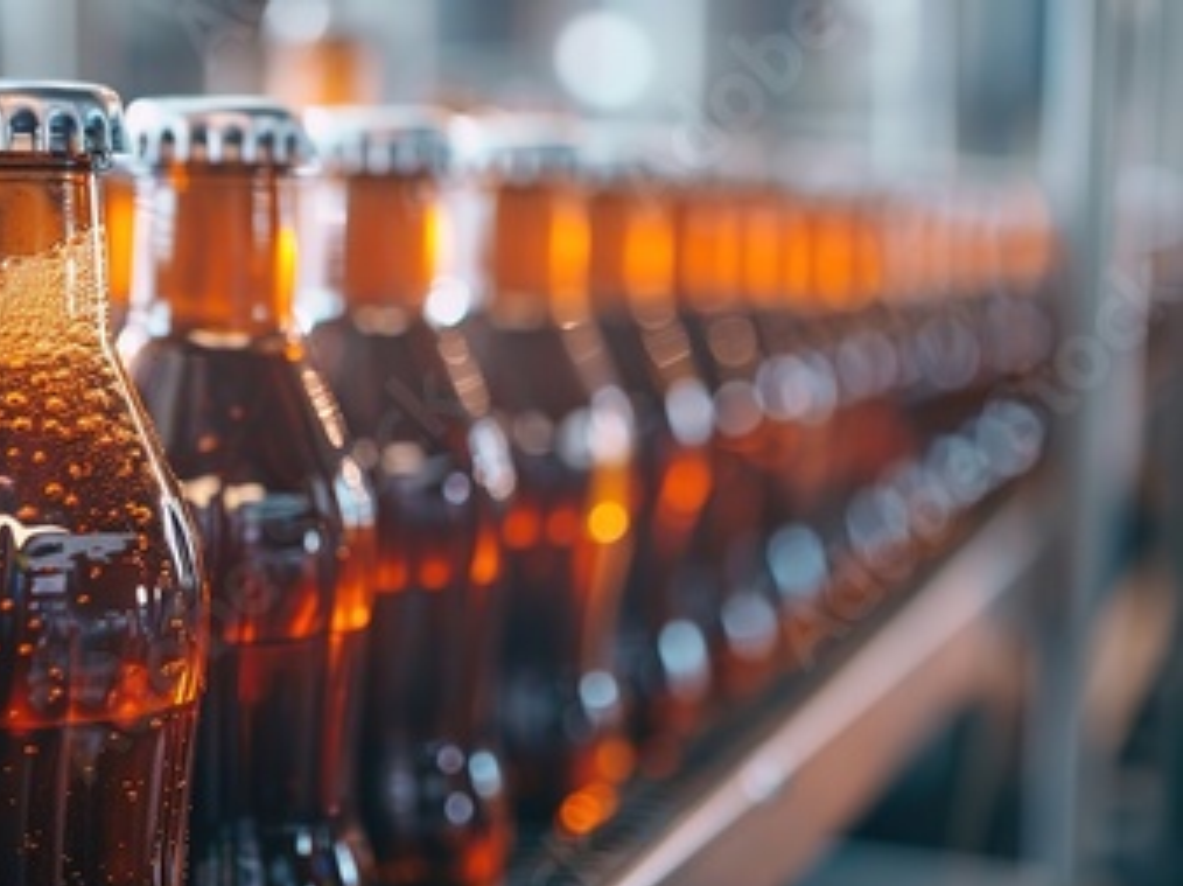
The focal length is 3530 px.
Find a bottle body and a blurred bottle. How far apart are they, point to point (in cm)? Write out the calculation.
Bottle body: at (551, 478), depth: about 77.8 cm
Blurred bottle: at (418, 516), depth: about 68.2 cm
Offset in the image plane: about 3.3 cm
Depth offset = 77.8 - 68.2 = 9.6 cm
Straight-line distance = sqrt(offset in the image plane^2 + depth offset^2) = sqrt(3.3^2 + 9.6^2) = 10.2 cm
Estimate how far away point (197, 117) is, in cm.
58.0
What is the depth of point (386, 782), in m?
0.689
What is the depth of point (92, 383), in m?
0.529
